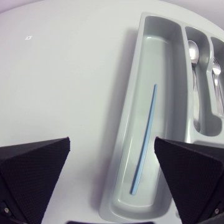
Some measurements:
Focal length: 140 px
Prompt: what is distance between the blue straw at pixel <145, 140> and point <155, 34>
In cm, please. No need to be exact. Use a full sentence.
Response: Taking depth into account, the blue straw at pixel <145, 140> and point <155, 34> are 23 centimetres apart.

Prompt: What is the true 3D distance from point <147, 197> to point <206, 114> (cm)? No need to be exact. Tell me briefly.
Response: The distance of point <147, 197> from point <206, 114> is about 16 centimetres.

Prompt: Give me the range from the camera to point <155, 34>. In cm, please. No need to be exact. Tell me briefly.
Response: The image puts point <155, 34> at a depth of 27 centimetres.

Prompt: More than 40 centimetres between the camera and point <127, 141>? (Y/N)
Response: N

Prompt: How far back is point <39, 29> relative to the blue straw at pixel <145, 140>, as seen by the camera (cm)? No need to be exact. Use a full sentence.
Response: In this image, point <39, 29> is behind the blue straw at pixel <145, 140> by roughly 10 centimetres.

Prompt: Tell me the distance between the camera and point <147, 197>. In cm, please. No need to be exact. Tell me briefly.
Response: The depth at point <147, 197> is 17 centimetres.

